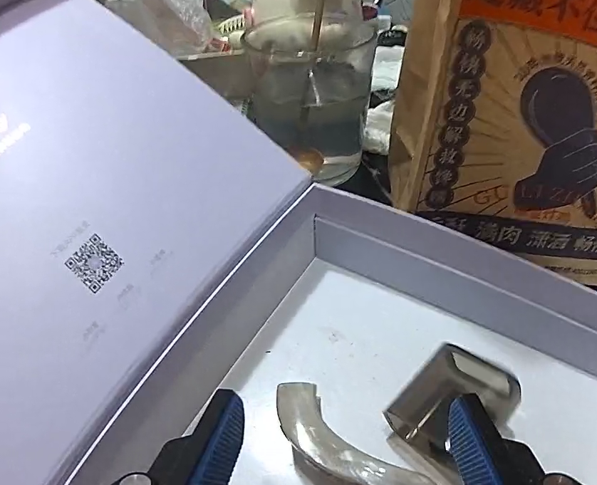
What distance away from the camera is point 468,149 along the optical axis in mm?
189

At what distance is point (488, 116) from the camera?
0.176 m

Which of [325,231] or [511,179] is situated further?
[325,231]

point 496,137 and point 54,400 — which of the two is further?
point 496,137

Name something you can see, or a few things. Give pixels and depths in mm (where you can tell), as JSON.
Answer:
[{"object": "open white box", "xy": [494, 261], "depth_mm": 192}, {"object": "smoky translucent block", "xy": [448, 392]}]

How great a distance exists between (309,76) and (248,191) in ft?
0.442

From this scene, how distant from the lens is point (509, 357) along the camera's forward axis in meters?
0.206

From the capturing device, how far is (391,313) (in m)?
0.231

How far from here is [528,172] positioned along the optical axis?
191 mm

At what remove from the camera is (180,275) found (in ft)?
0.576

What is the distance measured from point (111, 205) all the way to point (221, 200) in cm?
5.0

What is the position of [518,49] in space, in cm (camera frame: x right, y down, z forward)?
(8.8, -8.2, 15.2)

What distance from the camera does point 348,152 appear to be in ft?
1.010

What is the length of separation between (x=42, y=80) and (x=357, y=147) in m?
0.213

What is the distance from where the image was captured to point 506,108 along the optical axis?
17.1 centimetres

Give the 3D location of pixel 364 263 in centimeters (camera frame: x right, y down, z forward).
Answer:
(3.7, 1.1, 24.1)

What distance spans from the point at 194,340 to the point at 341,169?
0.581 feet

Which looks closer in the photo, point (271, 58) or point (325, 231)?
point (325, 231)
